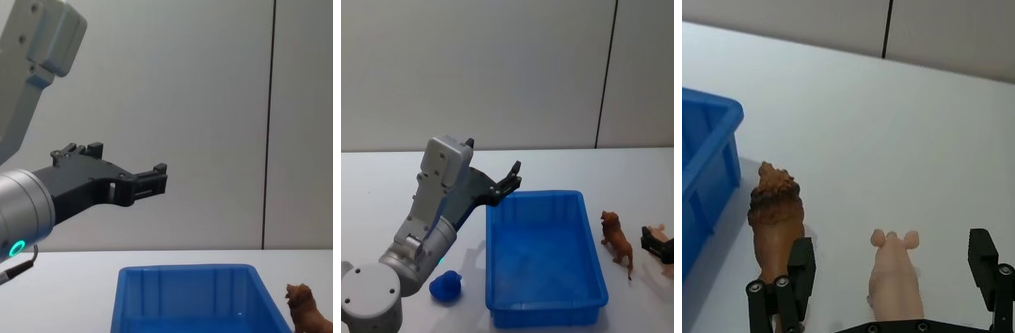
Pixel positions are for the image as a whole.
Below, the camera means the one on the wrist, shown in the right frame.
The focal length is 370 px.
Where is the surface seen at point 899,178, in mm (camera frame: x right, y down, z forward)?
(48, 11, 341)

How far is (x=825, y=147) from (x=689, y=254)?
6.03 inches

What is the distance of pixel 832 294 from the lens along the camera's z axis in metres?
0.26

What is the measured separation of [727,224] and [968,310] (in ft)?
0.62

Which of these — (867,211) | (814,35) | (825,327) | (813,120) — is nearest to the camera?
(825,327)

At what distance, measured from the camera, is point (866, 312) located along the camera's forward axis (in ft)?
0.83

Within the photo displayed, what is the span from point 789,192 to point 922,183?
14.8 centimetres

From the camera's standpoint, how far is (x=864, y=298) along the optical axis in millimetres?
262

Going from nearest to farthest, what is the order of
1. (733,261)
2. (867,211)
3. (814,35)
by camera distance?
1. (733,261)
2. (867,211)
3. (814,35)

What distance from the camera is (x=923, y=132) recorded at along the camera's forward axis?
386 mm

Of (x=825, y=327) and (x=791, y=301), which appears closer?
(x=791, y=301)

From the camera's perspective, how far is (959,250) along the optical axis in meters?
0.29

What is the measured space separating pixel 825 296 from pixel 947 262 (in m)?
0.10

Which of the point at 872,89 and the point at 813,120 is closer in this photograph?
the point at 813,120

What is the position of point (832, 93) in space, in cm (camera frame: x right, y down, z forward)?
(-1.7, -8.3, 42.2)

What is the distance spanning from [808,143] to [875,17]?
198 mm

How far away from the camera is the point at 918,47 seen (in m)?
0.47

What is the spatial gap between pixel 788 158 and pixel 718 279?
126 millimetres

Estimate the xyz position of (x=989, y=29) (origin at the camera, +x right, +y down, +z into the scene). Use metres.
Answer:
(0.170, -0.165, 0.426)

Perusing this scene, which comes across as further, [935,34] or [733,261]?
[935,34]

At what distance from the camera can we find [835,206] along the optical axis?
0.32 metres

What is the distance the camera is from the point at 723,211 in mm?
299

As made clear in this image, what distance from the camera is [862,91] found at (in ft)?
1.41
